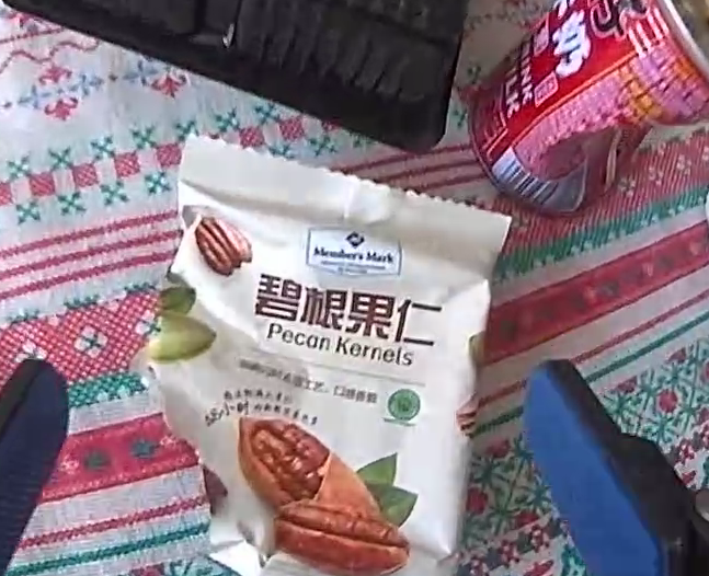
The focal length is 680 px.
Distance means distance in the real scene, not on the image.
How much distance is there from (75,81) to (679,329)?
184mm

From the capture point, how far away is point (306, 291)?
145 millimetres

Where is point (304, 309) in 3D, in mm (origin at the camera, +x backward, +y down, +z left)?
(-146, 5, 11)

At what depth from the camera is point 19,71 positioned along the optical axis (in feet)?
0.510

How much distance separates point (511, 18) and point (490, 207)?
0.070 meters

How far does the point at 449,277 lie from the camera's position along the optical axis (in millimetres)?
147

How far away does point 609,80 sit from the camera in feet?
0.408

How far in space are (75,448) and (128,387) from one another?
1.9 centimetres

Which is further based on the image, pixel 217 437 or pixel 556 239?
pixel 556 239

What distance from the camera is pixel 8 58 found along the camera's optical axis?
0.509 ft

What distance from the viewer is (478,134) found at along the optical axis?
0.181 metres

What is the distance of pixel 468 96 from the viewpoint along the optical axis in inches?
7.46

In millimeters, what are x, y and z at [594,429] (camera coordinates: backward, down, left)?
(-94, 22, -35)

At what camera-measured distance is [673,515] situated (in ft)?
0.250

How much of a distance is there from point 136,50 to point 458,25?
0.072 meters

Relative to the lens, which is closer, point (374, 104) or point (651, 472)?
point (651, 472)

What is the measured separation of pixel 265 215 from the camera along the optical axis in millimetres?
143

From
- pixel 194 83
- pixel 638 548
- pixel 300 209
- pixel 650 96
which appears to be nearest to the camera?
pixel 638 548

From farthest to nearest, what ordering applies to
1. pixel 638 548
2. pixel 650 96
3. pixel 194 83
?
1. pixel 194 83
2. pixel 650 96
3. pixel 638 548

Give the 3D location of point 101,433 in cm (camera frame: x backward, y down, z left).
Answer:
(-13.9, 3.3, 5.5)

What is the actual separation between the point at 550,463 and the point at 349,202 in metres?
0.071

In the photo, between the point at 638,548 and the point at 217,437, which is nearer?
the point at 638,548

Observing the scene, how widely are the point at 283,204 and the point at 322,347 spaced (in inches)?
1.27
